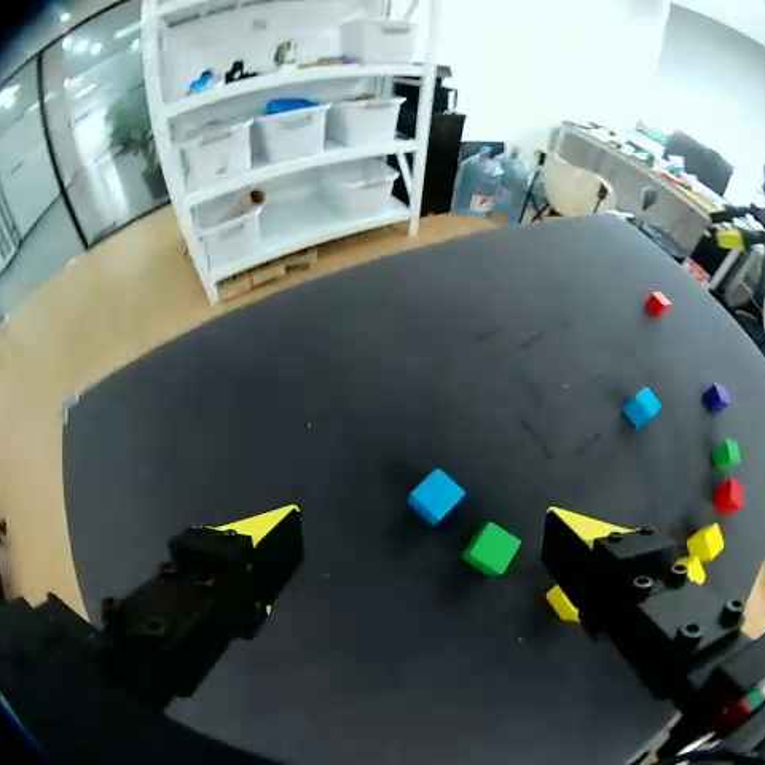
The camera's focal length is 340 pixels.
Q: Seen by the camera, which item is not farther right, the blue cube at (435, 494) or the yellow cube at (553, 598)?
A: the blue cube
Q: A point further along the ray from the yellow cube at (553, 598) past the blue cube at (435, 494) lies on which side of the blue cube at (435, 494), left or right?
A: left
